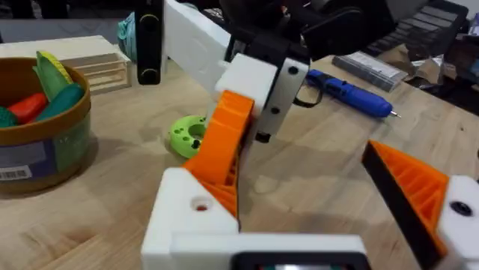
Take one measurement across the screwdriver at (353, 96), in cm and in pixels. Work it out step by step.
True size ≈ 4.1 cm
Opposite edges: (350, 105), (357, 88)
Size in pixels = √((357 − 350)² + (105 − 88)²) = 18 px
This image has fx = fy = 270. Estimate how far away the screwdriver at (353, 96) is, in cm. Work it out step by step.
Distance from the camera = focal length × true size / size in pixels = 270 × 4.1 / 18 = 61.5 cm
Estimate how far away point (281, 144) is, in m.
0.464
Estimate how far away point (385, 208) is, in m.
0.400
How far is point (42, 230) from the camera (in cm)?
26.9
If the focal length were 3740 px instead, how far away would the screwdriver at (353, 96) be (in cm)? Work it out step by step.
Distance from the camera = focal length × true size / size in pixels = 3740 × 4.1 / 18 = 851.9 cm
